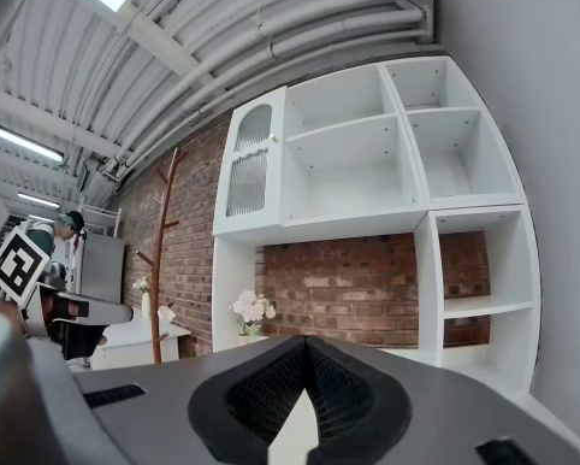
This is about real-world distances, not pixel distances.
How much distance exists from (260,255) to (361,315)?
570 mm

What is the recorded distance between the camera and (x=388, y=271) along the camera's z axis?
2.141 feet

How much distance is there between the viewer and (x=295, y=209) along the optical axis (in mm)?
645

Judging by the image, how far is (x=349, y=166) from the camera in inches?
29.45

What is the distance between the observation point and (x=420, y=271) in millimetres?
489

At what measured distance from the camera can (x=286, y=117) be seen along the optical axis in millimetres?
672

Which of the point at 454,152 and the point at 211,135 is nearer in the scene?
the point at 454,152

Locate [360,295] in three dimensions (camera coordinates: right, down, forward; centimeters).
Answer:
(28.6, 25.6, 68.1)

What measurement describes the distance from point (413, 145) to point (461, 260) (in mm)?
485

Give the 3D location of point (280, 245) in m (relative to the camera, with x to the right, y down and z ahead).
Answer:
(-0.045, 0.062, 0.905)

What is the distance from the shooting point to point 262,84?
129.9 centimetres

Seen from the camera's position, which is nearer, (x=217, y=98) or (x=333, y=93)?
(x=333, y=93)

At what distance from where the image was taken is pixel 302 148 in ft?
2.194

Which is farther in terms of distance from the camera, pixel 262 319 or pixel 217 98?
pixel 217 98

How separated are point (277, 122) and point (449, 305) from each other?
2.790ft

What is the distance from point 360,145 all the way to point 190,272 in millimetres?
1277

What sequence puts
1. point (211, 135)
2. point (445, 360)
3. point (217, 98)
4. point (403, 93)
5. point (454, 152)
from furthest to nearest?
point (211, 135), point (217, 98), point (403, 93), point (454, 152), point (445, 360)

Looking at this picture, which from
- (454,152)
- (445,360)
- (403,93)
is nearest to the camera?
(445,360)

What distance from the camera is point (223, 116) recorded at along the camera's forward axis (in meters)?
1.516

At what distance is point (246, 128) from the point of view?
0.751m

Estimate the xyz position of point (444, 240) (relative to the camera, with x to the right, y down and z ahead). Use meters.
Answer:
(0.604, 0.020, 0.575)

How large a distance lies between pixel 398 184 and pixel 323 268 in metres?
0.469

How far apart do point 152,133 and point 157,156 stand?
0.594 m
